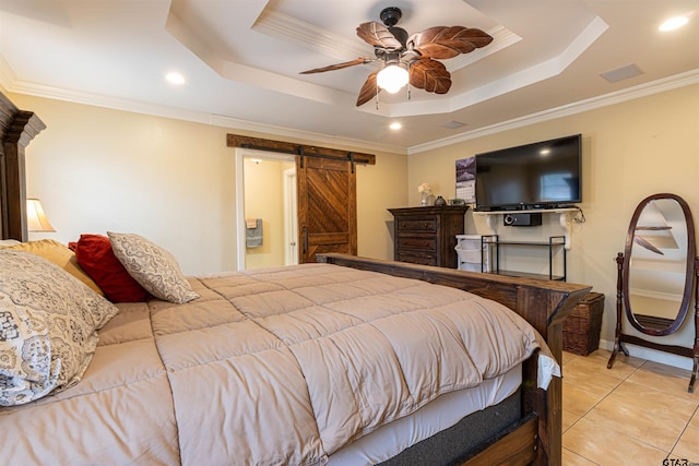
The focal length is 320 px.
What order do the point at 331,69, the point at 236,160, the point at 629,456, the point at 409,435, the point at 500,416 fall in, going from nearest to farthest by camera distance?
the point at 409,435 → the point at 500,416 → the point at 629,456 → the point at 331,69 → the point at 236,160

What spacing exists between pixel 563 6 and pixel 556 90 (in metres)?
1.09

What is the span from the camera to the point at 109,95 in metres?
2.91

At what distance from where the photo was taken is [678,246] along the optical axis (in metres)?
2.68

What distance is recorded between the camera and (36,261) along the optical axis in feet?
3.25

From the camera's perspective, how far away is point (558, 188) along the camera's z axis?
3.25 metres

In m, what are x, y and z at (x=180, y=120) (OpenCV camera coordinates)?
(-1.75, -1.16, 3.31)

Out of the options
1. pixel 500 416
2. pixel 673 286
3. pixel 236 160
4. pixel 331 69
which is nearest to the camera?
pixel 500 416

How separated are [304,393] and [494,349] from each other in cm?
78

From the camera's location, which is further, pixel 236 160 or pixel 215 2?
pixel 236 160

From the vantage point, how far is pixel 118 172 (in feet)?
9.95

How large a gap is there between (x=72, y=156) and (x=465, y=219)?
4.34m

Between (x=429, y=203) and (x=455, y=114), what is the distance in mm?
1481

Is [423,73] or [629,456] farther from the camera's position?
[423,73]

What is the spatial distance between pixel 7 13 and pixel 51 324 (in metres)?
2.13

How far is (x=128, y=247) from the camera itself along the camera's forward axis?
4.62 ft

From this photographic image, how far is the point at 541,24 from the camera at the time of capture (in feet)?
7.10

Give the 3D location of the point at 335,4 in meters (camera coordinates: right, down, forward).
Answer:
(-0.09, -1.45, 2.03)

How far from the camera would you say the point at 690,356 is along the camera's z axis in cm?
253

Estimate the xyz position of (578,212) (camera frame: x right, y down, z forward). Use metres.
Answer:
(2.36, -0.21, 3.29)

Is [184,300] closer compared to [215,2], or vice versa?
[184,300]

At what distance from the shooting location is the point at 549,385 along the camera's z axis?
1.38 m

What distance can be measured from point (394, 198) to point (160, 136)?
3.21 meters
